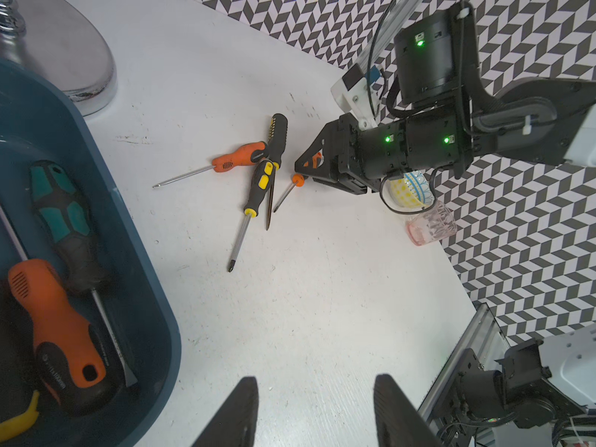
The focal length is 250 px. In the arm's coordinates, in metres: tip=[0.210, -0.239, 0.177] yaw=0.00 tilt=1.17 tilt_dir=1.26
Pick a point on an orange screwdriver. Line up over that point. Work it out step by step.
Orange screwdriver: pixel (251, 152)
Where the gripper would land: (186, 400)
Offset right in the picture ≈ 0.011 m
Offset up in the picture ≈ 0.266 m
Picture right, in the arm's axes = (cos(yaw), sin(yaw)) = (cos(0.00), sin(0.00)) = (1.000, 0.000)
Picture up, in the arm's axes = (-sin(yaw), cos(yaw)) = (0.000, 1.000)
Move = offset right * picture right + offset up * picture up = 0.011 * (1.000, 0.000) + 0.266 * (0.000, 1.000) = (0.011, 0.266) m
Goal = tip + move = (0.210, -0.239) + (0.011, 0.266) = (0.221, 0.027) m
Length of the move = sqrt(0.011^2 + 0.266^2) = 0.266 m
Lined up already (within 0.02 m)? 0.266 >= 0.02, so no
